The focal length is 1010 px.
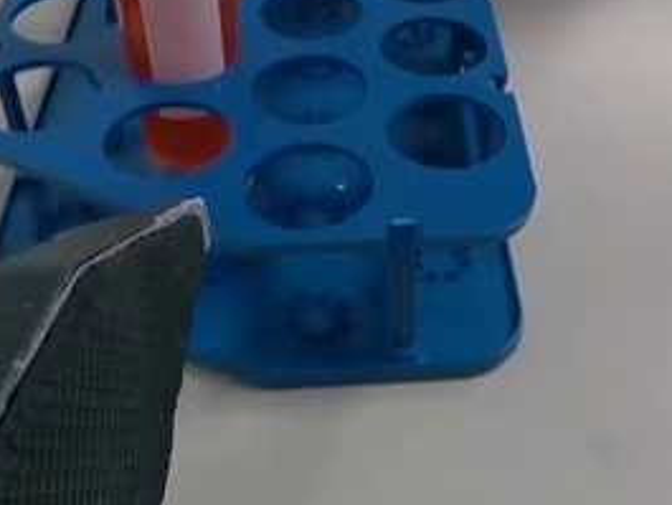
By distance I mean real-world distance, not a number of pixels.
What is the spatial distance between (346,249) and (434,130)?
55 millimetres

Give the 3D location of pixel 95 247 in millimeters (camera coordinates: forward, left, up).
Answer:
(86, 20, 1)

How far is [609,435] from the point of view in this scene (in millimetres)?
219

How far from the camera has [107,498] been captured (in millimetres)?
82

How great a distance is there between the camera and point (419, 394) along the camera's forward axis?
0.23 metres

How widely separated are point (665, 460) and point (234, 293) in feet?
0.35

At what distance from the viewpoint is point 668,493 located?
208 mm

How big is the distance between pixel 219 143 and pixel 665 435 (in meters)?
0.12

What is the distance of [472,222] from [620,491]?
65mm

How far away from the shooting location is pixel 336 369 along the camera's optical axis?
0.755ft

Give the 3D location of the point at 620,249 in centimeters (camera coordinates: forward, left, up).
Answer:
(26.0, -7.5, 0.1)

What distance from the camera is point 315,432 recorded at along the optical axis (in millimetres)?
223

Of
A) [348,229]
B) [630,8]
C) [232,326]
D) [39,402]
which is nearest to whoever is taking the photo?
[39,402]

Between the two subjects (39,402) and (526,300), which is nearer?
(39,402)

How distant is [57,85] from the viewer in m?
0.27

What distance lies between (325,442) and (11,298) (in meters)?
0.15

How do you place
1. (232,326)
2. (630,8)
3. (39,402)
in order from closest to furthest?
(39,402) < (232,326) < (630,8)

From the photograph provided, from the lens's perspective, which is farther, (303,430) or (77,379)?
(303,430)

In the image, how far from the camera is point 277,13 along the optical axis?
0.27 meters

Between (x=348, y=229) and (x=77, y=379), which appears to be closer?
(x=77, y=379)

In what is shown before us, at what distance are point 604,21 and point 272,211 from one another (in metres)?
0.18

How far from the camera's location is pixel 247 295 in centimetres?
24.7

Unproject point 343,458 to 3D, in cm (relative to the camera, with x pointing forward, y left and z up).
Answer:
(21.8, -0.2, -4.3)
